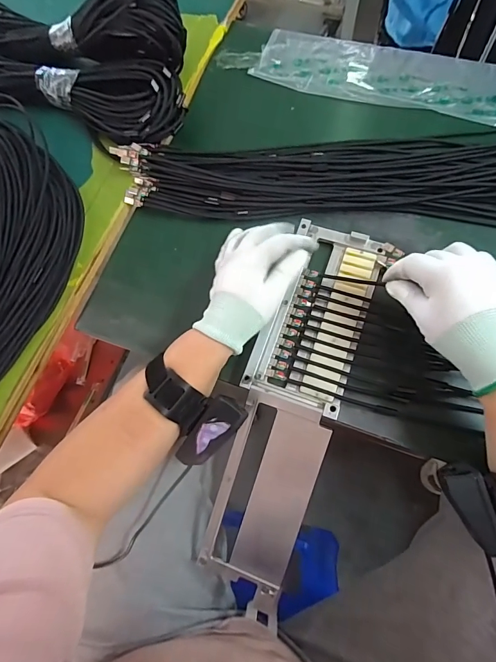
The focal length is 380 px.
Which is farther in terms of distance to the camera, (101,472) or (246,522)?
(246,522)

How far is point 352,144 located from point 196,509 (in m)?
0.475

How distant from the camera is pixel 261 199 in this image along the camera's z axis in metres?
0.458

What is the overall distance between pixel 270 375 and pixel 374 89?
0.396 metres

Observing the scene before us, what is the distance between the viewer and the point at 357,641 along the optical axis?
0.388m

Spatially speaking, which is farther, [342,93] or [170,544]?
[342,93]

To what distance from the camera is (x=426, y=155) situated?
1.471 ft

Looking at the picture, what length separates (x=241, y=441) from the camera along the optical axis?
38.4 cm

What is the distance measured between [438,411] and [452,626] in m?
0.189

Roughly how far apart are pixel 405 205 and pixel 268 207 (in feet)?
0.514

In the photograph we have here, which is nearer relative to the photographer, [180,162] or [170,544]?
[170,544]

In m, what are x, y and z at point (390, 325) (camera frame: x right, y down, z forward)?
(0.147, -0.006, 0.393)

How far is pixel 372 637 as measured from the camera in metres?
0.382

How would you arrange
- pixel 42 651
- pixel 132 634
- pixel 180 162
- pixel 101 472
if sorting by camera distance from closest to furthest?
pixel 42 651, pixel 101 472, pixel 132 634, pixel 180 162

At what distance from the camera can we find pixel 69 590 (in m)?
0.268

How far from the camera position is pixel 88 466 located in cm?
32.8

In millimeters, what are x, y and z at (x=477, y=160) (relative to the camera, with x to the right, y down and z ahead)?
(263, -196, 437)

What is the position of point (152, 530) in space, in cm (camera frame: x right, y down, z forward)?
(-10.1, 21.1, 40.3)

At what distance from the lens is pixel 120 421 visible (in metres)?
0.334

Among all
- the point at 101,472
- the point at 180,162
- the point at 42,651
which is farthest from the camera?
the point at 180,162

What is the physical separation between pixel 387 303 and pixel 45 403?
633mm

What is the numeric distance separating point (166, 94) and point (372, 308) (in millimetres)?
344

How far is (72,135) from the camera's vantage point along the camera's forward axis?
52.2cm
